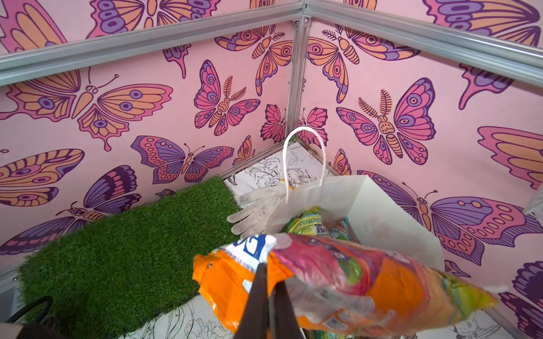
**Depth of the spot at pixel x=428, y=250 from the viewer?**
Around 23.9 centimetres

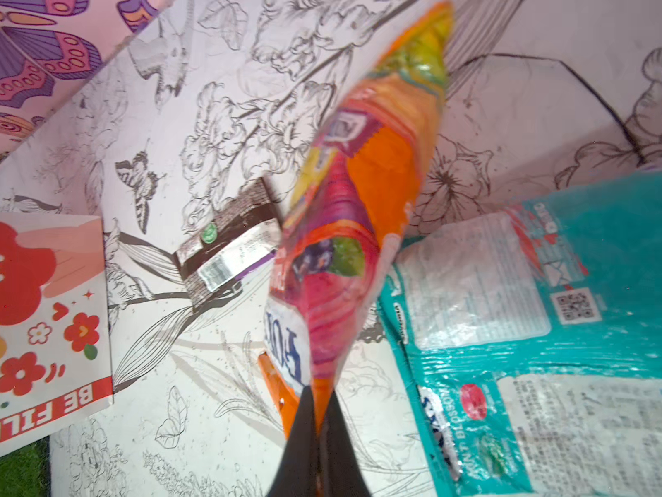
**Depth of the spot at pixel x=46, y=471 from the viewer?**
Around 38.5 centimetres

